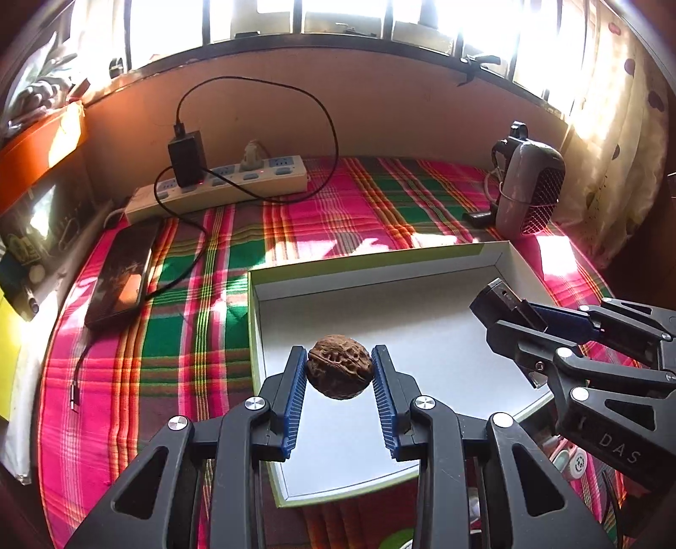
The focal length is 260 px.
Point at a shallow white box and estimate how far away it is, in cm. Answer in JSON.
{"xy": [402, 300], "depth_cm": 20.5}
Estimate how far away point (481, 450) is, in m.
0.06
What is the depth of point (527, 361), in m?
0.10
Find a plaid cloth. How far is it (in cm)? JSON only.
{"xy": [181, 359], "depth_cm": 16.1}
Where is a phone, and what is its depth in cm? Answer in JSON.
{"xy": [121, 286], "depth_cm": 18.3}
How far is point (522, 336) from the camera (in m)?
0.10
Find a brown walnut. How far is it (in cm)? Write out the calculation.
Pixel: (339, 366)
Edges: (314, 346), (364, 388)
Size in the image = √((364 - 314)² + (388 - 346)²) = 65 px
Physical size ≈ 2.8 cm
Distance from the camera = focal length × physical size / size in the image = 260 × 2.8 / 65 = 11.2 cm
